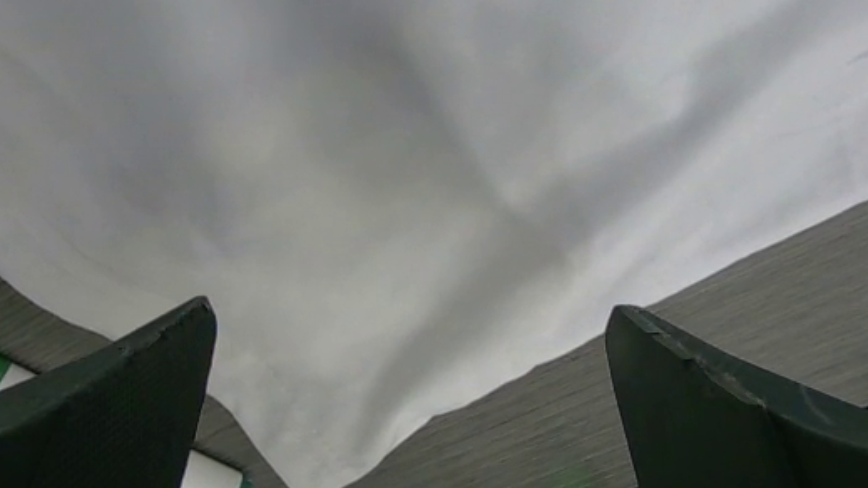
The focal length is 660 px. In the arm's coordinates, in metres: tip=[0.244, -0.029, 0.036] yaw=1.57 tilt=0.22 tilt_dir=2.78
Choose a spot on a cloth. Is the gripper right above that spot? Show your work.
Cloth: pixel (420, 94)
Going straight down, the gripper lands at: (409, 241)
Gap right in the image ≈ 0.003 m
Gap up in the image ≈ 0.041 m
Image right, in the arm's axes = (cos(yaw), sin(yaw)) = (cos(1.57), sin(1.57)) = (0.001, 1.000)
Image up, in the arm's axes = (-sin(yaw), cos(yaw)) = (-1.000, 0.001)
Move = gap right × image right + gap up × image up = 0.003 × (0.001, 1.000) + 0.041 × (-1.000, 0.001) = (-0.041, 0.003) m
Target = tip + move = (0.244, -0.029) + (-0.041, 0.003) = (0.203, -0.026) m
Distance to move = √((-0.041)² + 0.003²) = 0.041 m
Lined up (within 0.02 m)? 0.041 ≥ 0.02, so no
